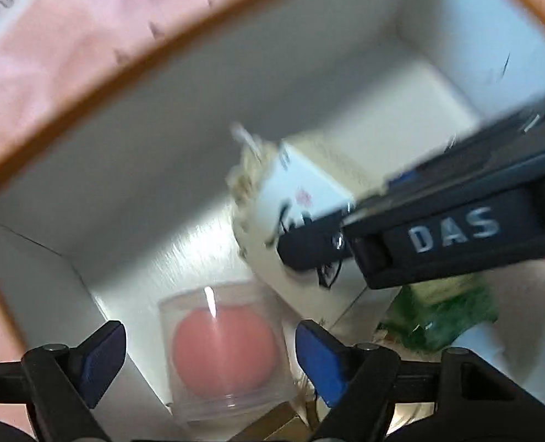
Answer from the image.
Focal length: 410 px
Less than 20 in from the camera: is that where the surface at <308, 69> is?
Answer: yep
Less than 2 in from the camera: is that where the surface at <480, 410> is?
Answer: nope
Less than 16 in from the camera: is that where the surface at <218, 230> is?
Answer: yep
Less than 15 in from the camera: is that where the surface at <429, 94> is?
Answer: yep
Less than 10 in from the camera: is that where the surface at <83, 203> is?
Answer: yep
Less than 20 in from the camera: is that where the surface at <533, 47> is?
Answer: yep
